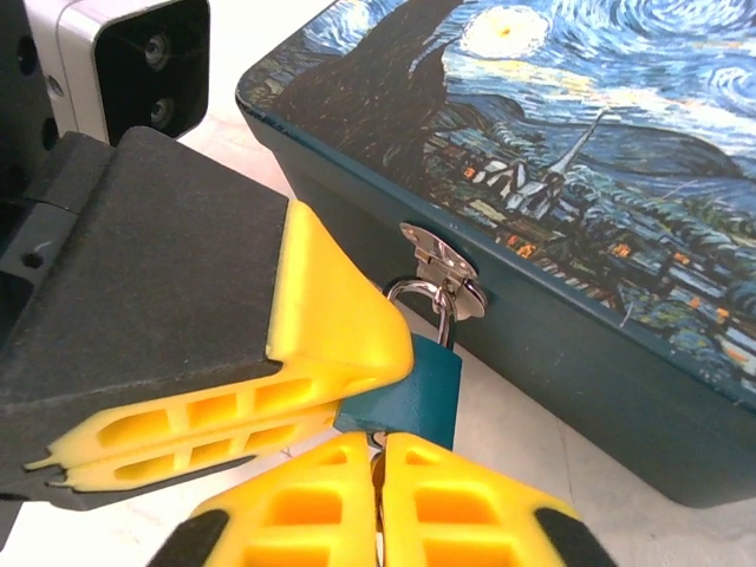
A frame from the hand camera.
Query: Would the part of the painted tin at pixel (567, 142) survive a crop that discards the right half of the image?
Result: no
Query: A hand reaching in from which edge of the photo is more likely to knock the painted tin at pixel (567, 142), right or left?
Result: right
